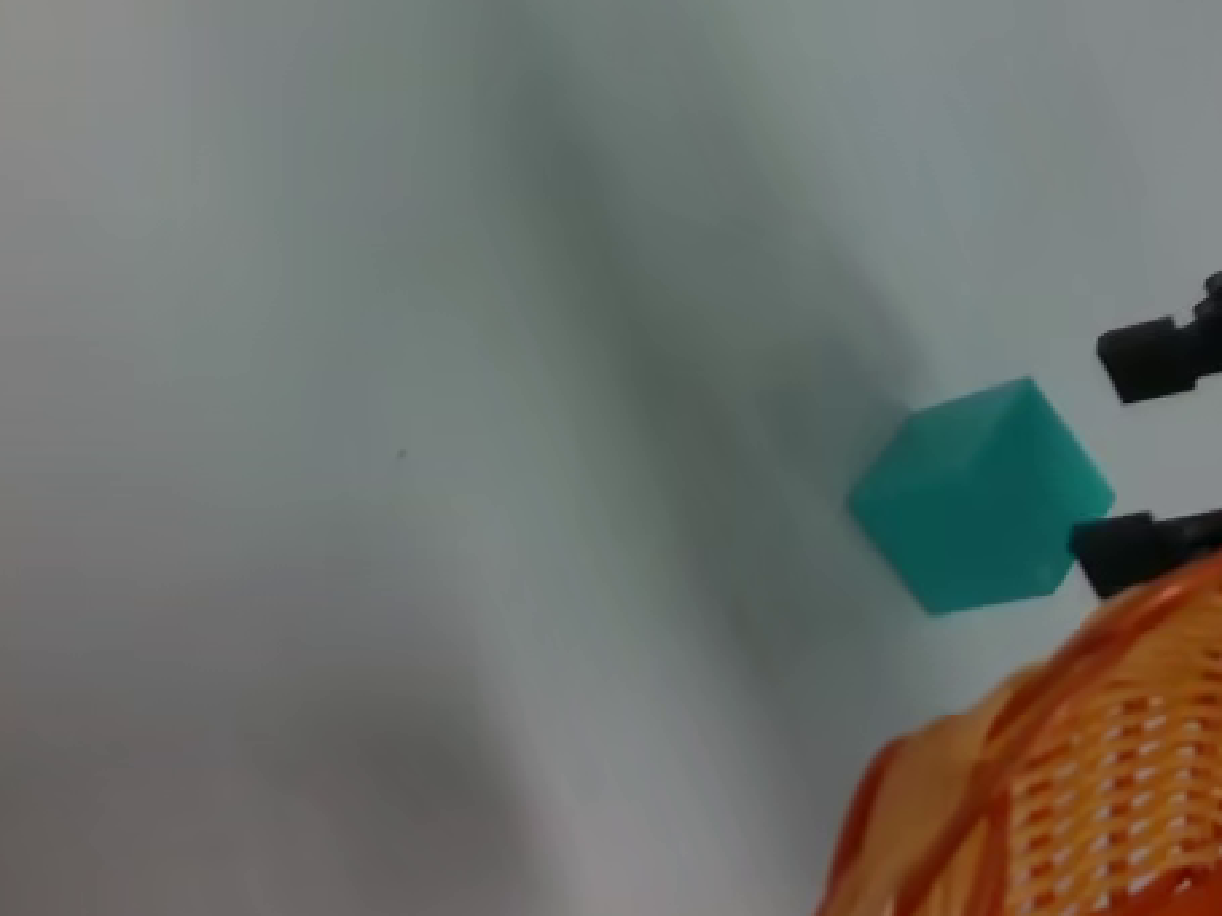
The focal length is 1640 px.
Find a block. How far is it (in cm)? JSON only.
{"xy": [981, 482], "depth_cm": 34.0}
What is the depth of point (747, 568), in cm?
35.3
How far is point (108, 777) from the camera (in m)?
0.294
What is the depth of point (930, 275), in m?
0.382
